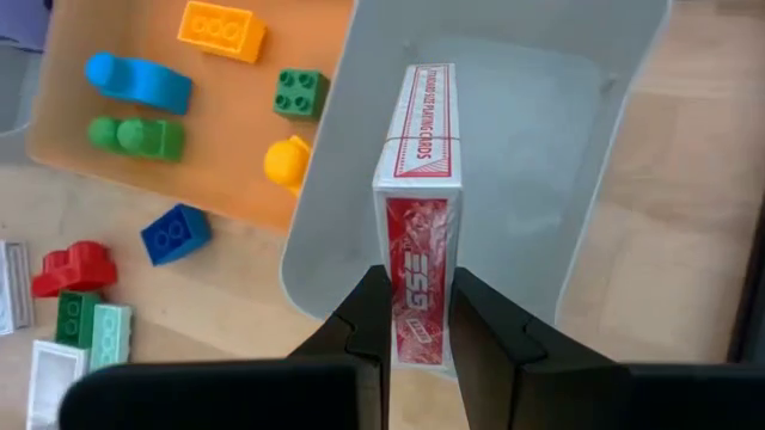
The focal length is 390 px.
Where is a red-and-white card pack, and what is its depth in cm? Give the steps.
Pixel: (418, 173)
Endpoints: (377, 215), (459, 215)
Apparent size = 459 - 377 = 82 px
Real size ≈ 1.8 cm
Distance = focal length · real size / apparent size = 390 · 1.8 / 82 = 8.6 cm
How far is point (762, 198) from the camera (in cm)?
20.3
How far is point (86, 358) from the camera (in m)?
0.330
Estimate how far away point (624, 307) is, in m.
0.219
